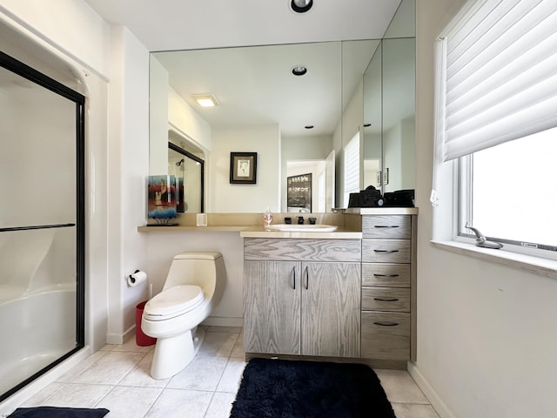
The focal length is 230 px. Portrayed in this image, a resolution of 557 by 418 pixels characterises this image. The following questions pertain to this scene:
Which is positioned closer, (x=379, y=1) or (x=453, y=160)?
(x=453, y=160)

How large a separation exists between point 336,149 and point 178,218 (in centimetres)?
163

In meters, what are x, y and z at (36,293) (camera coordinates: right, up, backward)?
(-1.71, -0.59, -1.62)

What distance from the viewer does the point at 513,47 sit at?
32.9 inches

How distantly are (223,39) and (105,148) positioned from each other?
4.38ft

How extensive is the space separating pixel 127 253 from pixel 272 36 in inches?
85.3

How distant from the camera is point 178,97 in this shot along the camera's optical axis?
221cm

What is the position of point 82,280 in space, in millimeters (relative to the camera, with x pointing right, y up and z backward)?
(-1478, -541, -1727)

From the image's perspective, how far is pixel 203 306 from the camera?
1.65m

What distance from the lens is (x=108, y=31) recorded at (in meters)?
1.84

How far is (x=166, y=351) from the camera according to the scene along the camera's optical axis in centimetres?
149

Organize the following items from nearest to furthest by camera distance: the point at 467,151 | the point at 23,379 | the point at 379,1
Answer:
the point at 467,151 < the point at 23,379 < the point at 379,1

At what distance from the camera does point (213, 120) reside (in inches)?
86.2

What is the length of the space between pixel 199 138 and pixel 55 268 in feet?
5.00

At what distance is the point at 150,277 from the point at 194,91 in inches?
71.3

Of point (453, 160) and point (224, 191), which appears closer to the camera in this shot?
point (453, 160)

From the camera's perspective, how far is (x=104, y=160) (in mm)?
1804

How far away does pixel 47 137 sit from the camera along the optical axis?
66.3 inches

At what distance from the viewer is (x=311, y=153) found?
2.11m

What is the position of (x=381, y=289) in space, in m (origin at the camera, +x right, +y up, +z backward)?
(0.67, -0.52, -1.48)

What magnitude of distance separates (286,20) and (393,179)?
147 cm

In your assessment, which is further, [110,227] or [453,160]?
[110,227]

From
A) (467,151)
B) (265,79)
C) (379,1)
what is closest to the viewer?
(467,151)
